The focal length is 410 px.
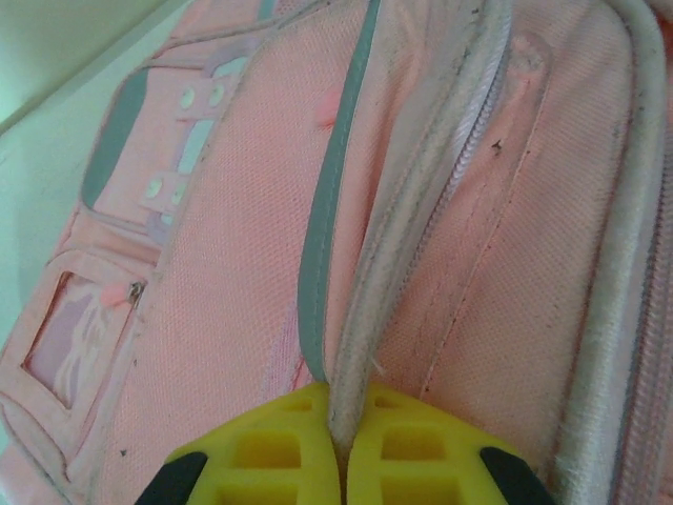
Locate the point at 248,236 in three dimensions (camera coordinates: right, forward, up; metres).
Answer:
(-0.029, 0.135, 0.005)

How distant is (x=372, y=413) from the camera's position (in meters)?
0.075

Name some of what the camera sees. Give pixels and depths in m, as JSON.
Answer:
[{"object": "pale zip-edge piping", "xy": [370, 305], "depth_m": 0.076}]

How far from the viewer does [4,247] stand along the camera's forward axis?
36.7 cm

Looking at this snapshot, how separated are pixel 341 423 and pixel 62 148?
1.374 feet

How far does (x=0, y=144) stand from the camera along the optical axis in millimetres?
399

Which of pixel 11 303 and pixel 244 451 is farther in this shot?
pixel 11 303

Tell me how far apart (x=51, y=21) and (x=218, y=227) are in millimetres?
376

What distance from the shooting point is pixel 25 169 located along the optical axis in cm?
38.3

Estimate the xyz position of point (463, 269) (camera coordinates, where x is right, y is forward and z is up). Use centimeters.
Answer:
(3.0, 9.9, -0.5)

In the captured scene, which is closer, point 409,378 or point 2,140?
point 409,378

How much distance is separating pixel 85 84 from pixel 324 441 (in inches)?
17.63

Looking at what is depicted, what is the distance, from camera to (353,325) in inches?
2.98

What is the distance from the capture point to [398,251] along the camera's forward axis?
3.03 inches

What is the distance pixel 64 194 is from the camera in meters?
0.365

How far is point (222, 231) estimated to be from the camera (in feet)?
0.455

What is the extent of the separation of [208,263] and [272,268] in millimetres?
24
